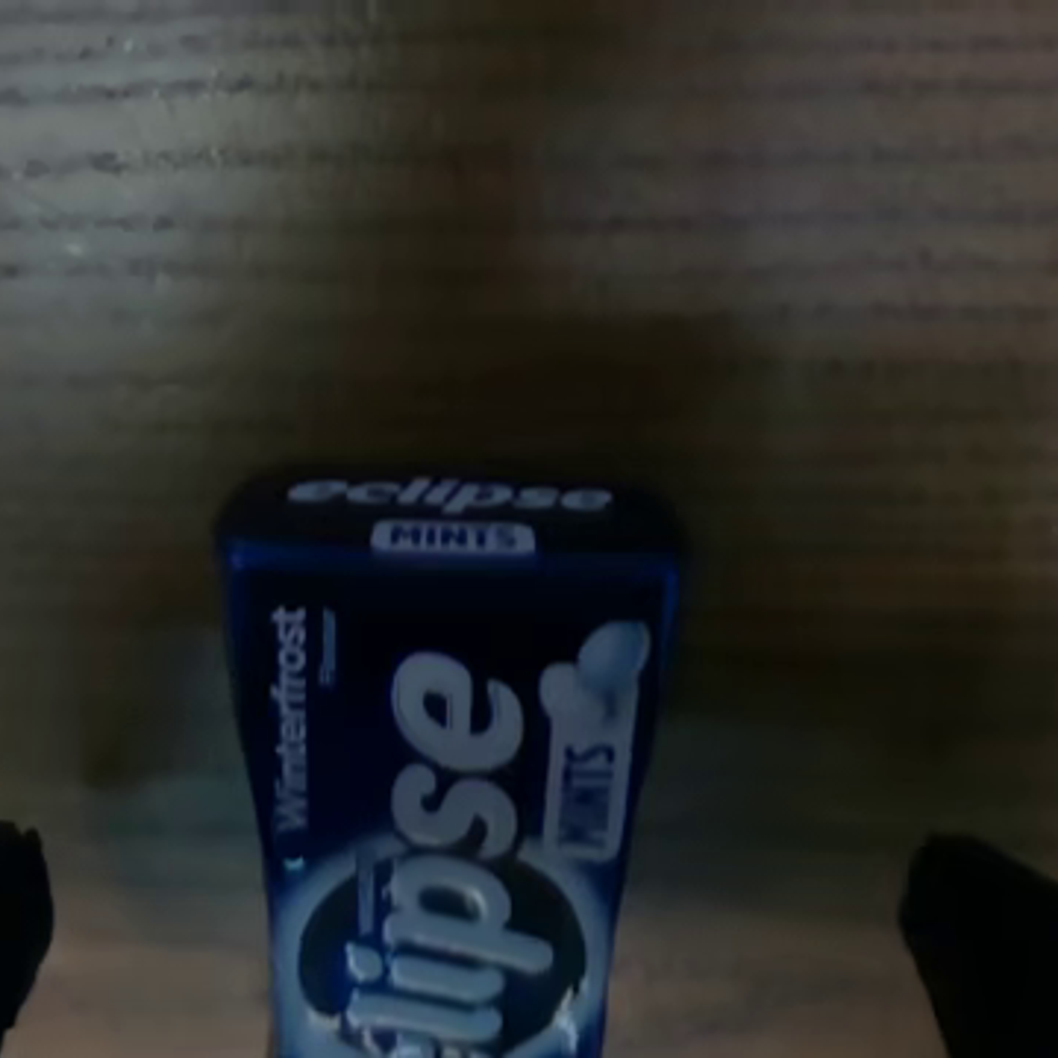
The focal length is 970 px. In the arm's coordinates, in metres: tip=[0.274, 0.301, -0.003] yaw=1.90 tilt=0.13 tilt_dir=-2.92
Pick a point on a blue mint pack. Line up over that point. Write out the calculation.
Blue mint pack: at (445, 780)
Going straight down, the gripper lands at: (488, 833)
Error right in the image ≈ -0.004 m
Error up in the image ≈ 0.017 m
Image right, in the arm's axes = (cos(yaw), sin(yaw)) = (cos(1.90), sin(1.90)) = (-0.323, 0.946)
Image up, in the arm's axes = (-sin(yaw), cos(yaw)) = (-0.946, -0.323)
Move = error right · image right + error up · image up = -0.004 · (-0.323, 0.946) + 0.017 · (-0.946, -0.323) = (-0.015, -0.009) m
New position = tip + move = (0.274, 0.301) + (-0.015, -0.009) = (0.259, 0.292) m
Distance to move = √((-0.015)² + (-0.009)²) = 0.017 m
Lined up to begin with (within 0.02 m)? 0.017 < 0.02, so yes
